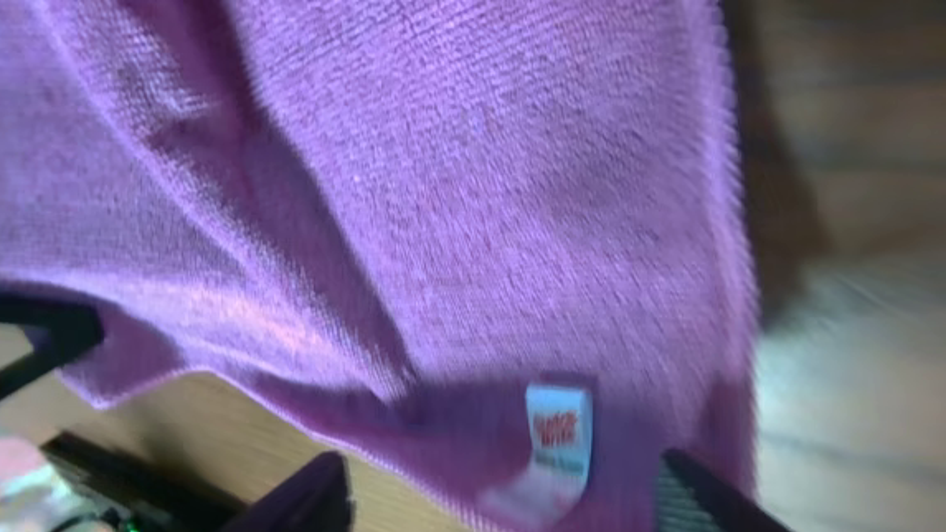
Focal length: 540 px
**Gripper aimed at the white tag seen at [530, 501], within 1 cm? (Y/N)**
N.

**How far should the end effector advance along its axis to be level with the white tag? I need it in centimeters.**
3.0 cm.

